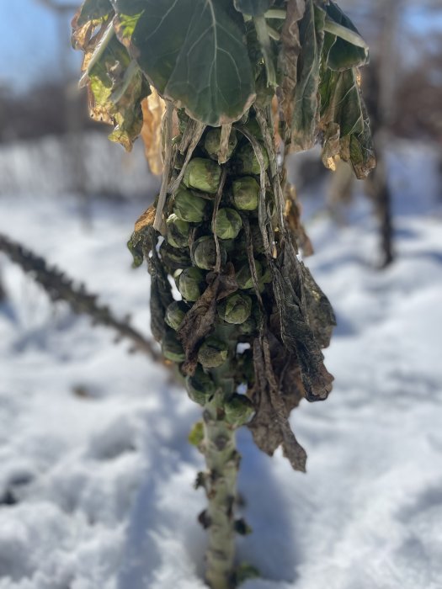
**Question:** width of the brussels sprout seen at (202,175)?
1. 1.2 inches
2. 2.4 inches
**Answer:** 1

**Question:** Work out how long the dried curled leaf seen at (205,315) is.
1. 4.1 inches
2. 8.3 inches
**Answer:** 1

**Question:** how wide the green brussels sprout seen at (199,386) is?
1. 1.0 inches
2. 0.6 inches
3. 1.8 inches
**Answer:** 1

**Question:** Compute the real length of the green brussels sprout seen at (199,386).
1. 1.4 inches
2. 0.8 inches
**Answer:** 1

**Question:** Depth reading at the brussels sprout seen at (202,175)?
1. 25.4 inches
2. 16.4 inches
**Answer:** 1

